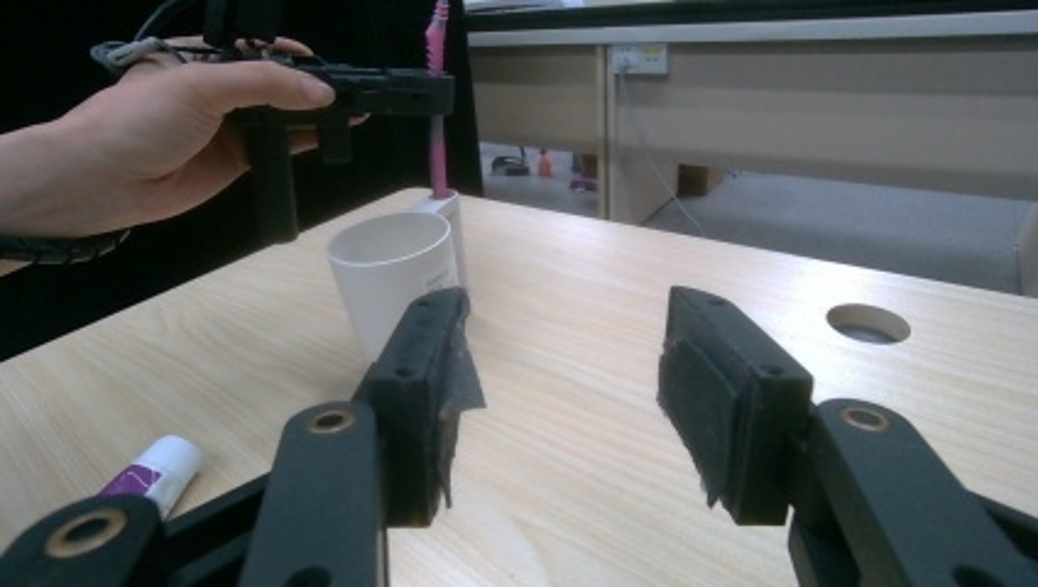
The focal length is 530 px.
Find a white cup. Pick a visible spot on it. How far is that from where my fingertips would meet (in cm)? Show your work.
Where the fingertips would meet: pixel (560, 324), depth ≈ 11.2 cm
White cup: pixel (419, 265), depth ≈ 29.9 cm
Ahead = object depth − fingertip depth = 29.9 − 11.2 = 18.7 cm
Right of the fingertips ≈ -6.4 cm
Down from the fingertips ≈ -2.2 cm
Straight-line distance = √(ahead² + right² + down²) = √(18.7² + (-6.4)² + (-2.2)²) = 19.9 cm
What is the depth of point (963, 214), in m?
1.853
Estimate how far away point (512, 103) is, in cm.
186.6
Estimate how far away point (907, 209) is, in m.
1.925
